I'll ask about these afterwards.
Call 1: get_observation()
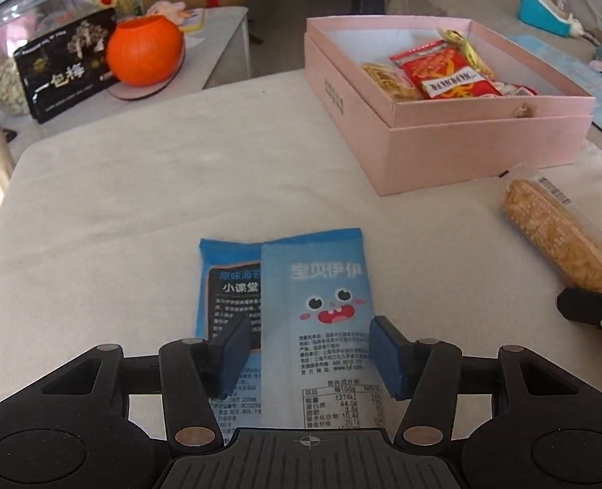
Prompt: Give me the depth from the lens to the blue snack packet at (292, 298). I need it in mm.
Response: 177 millimetres

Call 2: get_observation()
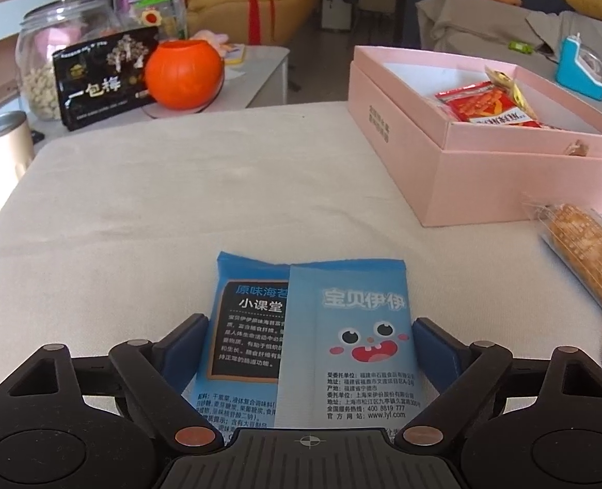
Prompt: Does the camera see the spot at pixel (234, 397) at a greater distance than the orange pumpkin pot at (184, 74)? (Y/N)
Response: N

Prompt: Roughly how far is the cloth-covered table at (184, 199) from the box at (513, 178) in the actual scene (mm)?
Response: 204 millimetres

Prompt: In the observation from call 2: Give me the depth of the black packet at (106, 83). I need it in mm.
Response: 638 millimetres

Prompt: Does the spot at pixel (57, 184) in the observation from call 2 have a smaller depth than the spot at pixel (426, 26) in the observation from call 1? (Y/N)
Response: Y

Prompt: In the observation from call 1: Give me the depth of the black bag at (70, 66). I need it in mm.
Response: 595 millimetres

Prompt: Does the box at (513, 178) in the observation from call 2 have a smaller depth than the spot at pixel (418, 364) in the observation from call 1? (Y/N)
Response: N

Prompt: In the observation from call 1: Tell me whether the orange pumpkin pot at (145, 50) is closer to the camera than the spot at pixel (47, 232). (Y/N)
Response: N

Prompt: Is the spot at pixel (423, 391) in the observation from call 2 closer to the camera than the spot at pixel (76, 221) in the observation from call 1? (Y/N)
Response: Y

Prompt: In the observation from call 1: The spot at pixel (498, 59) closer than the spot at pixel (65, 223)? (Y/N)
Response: N

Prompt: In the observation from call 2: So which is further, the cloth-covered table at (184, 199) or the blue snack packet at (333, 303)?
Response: the cloth-covered table

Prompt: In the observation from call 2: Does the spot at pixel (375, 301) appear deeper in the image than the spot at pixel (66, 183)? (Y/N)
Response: N

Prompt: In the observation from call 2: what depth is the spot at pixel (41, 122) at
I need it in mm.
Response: 659 millimetres

